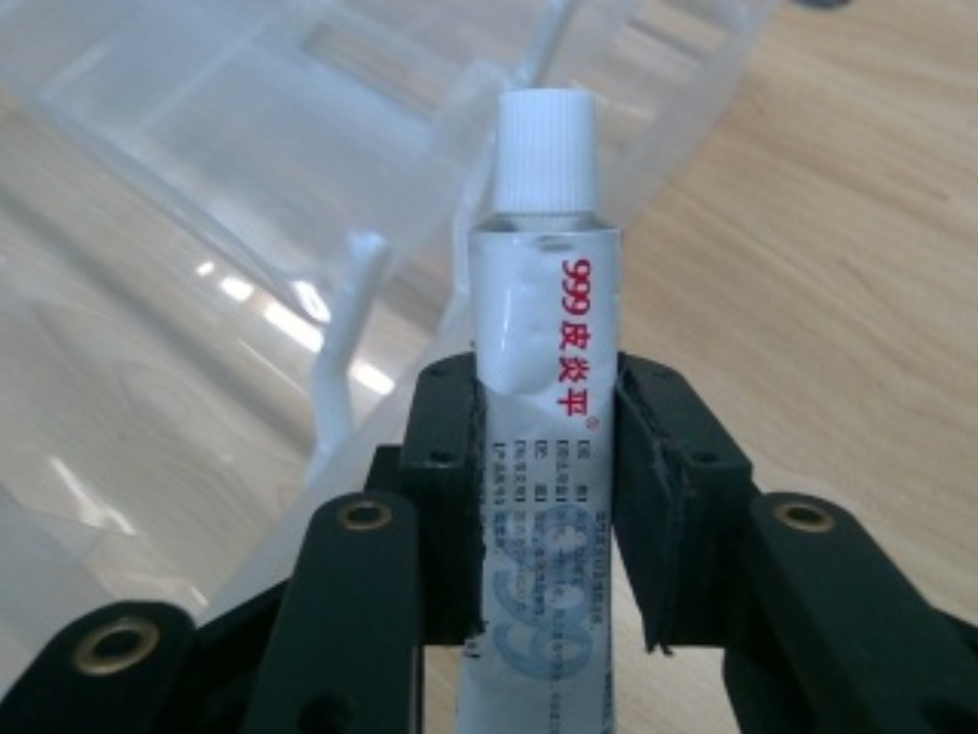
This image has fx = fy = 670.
### Can I get the width of the white cap?
About 1.3cm

### Compute the depth of the white cap in camera coordinates.
About 8.8cm

